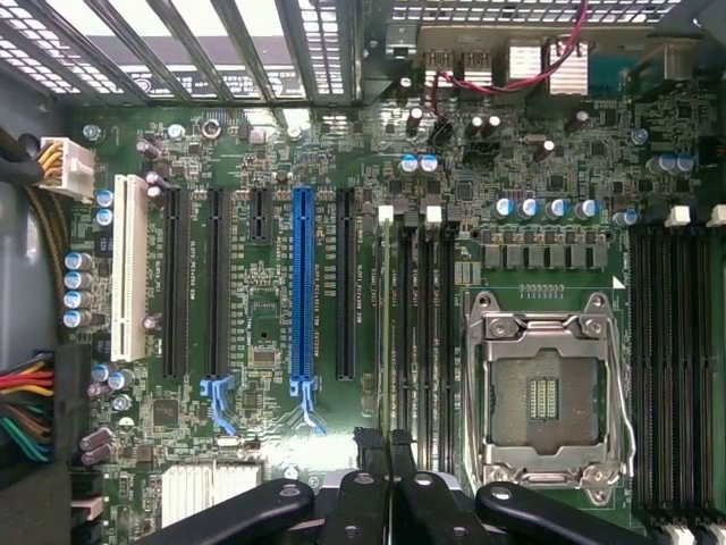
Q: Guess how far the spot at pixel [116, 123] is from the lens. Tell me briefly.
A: 8.8 inches or so.
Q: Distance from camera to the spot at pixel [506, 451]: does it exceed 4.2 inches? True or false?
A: true
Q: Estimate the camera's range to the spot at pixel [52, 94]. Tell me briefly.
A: Around 8.3 inches.
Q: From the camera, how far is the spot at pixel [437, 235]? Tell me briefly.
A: About 8.5 inches.
